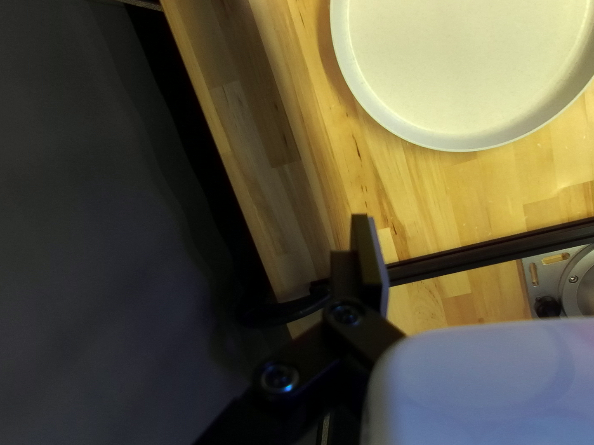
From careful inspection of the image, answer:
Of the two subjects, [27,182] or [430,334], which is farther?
[27,182]

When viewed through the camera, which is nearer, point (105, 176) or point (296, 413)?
point (296, 413)

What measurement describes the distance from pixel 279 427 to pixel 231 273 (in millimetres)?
593

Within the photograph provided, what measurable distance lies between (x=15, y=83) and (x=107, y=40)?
172 mm

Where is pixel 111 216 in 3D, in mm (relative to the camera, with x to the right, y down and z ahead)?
(-189, -6, 457)

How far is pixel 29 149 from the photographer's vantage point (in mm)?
383

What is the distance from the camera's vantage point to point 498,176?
1.457ft

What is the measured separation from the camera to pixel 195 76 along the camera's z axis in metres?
0.45

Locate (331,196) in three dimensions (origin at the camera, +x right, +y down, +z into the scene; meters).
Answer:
(0.038, -0.028, 0.478)

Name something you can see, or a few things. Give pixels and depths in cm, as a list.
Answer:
- white plate (473, 66): 41.2 cm

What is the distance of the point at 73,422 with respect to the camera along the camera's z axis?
1.155ft

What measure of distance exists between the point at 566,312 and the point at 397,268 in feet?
0.63

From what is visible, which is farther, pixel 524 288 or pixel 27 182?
pixel 524 288

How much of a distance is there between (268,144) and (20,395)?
0.998 feet

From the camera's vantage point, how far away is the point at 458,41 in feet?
1.33

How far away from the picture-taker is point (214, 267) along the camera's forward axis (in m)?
0.62

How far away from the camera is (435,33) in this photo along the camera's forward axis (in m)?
0.41

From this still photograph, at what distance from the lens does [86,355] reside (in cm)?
38.1
